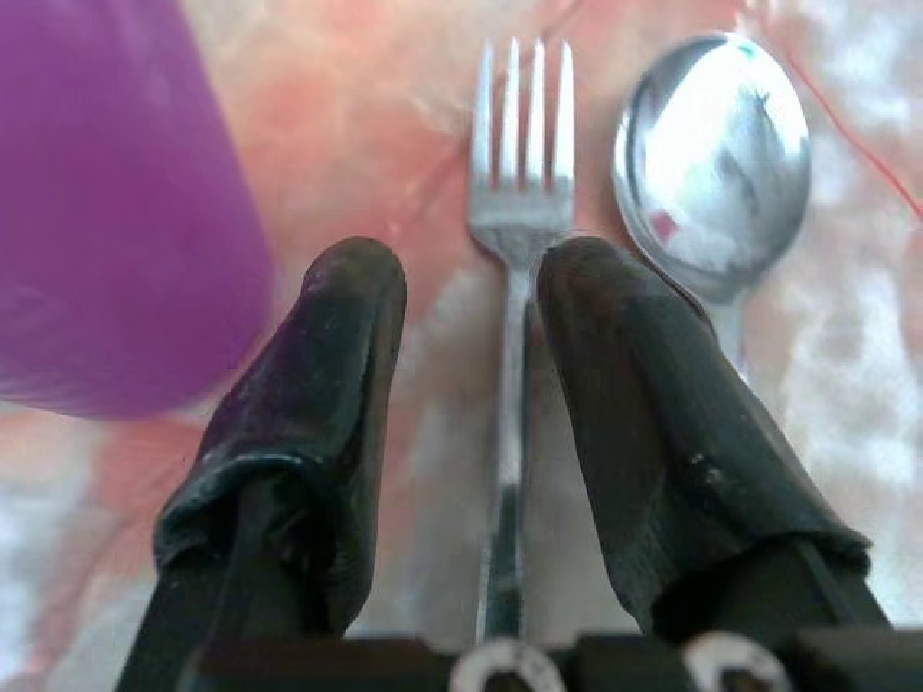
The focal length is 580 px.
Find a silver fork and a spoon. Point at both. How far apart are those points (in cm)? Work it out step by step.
Silver fork: pixel (521, 209), depth ~ 12.6 cm
Spoon: pixel (713, 157), depth ~ 12.3 cm
Gap across the image ~ 4.2 cm
Depth gap = 12.6 - 12.3 = 0.3 cm
Distance = sqrt(gap across the image**2 + depth gap**2) = sqrt(4.2**2 + 0.3**2) = 4.2 cm
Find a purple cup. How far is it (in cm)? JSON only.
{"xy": [136, 267], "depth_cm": 7.5}
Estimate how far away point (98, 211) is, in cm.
6.7
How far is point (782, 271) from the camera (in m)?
0.123
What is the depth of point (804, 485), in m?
0.065
